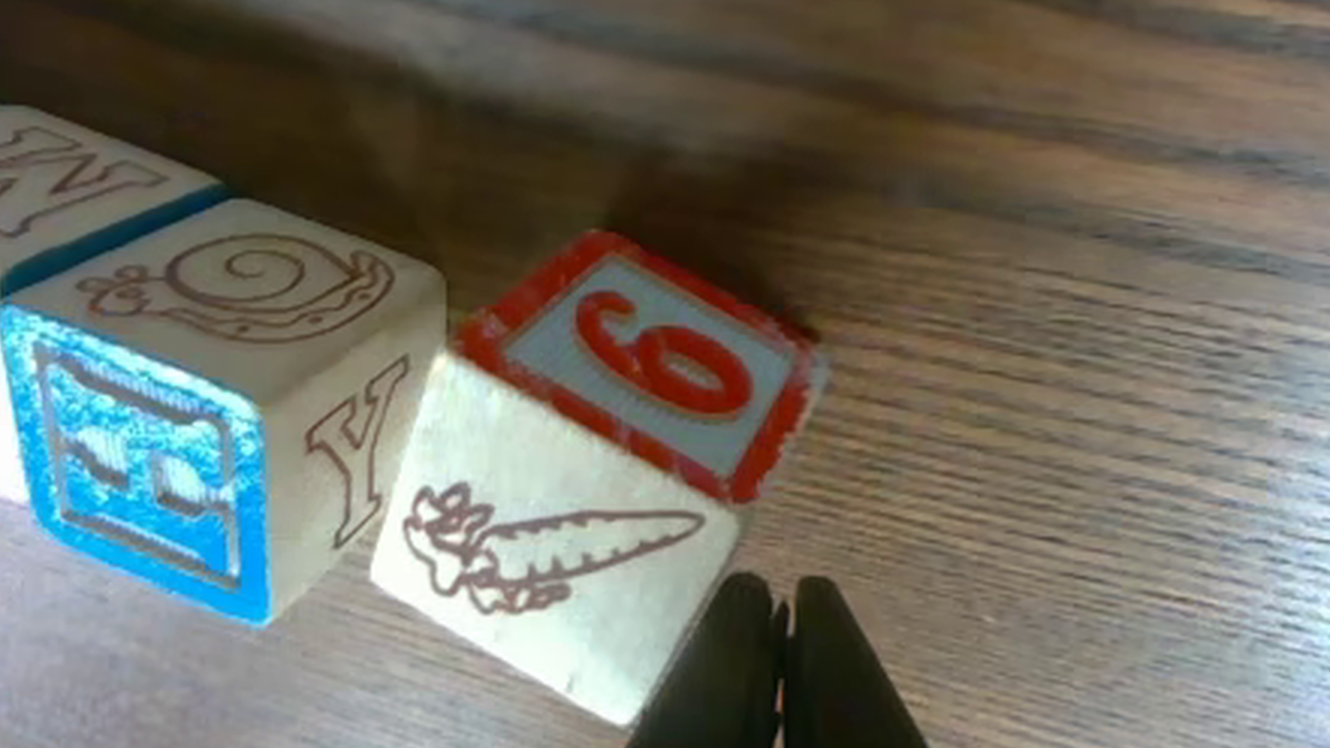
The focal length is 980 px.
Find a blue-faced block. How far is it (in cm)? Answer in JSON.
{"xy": [224, 354], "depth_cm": 9.3}
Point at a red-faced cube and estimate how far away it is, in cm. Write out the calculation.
Pixel: (619, 399)
Endpoints: (483, 644), (686, 274)
Span in the image = sqrt((686 - 483)^2 + (644 - 274)^2) = 422 px
True span: about 4.1 cm
Distance from the camera = focal length * true span / span in the image = 980 * 4.1 / 422 = 9.5 cm
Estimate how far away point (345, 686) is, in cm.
15.0
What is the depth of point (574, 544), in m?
0.09
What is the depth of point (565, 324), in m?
0.09
